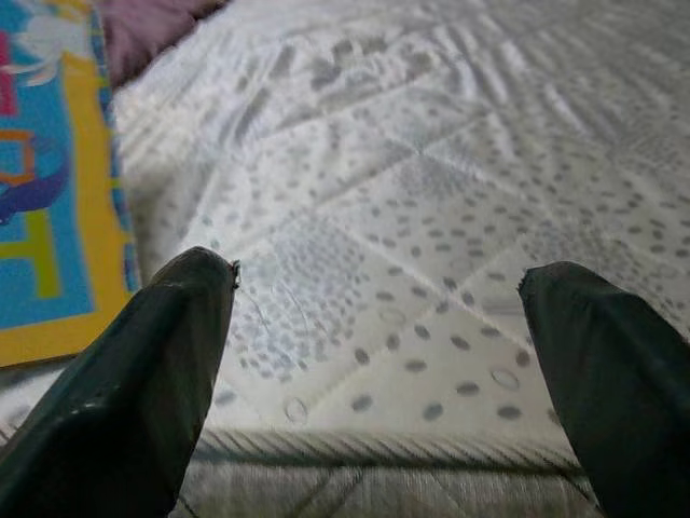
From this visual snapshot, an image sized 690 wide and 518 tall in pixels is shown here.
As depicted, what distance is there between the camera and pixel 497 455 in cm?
15.7

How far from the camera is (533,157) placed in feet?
1.026

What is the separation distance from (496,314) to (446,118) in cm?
21.0

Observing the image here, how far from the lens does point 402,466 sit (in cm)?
15.7

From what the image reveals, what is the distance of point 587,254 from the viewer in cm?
23.6

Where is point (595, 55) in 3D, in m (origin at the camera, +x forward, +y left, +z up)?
(0.479, -0.276, 0.220)

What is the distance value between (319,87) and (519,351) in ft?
1.034

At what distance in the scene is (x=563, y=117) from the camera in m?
0.361

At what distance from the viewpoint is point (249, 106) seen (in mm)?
385

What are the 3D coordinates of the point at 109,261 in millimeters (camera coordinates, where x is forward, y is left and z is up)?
(199, 106, -2)

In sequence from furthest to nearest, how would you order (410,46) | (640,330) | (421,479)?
(410,46)
(421,479)
(640,330)

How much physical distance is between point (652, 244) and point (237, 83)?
365 millimetres

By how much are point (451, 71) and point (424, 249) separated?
0.277m

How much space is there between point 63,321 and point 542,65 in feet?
1.571

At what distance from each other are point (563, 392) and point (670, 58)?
545 millimetres

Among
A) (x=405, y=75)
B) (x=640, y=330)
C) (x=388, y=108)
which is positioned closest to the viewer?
(x=640, y=330)

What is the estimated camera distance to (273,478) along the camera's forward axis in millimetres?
158

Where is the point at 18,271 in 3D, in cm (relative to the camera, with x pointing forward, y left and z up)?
(18.5, 13.6, -0.6)

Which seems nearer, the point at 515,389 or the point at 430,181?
the point at 515,389

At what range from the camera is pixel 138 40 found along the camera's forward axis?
0.459 metres

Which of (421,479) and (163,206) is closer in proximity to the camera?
(421,479)

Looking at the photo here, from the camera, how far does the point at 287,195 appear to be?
0.282 m

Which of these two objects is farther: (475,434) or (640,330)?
(475,434)
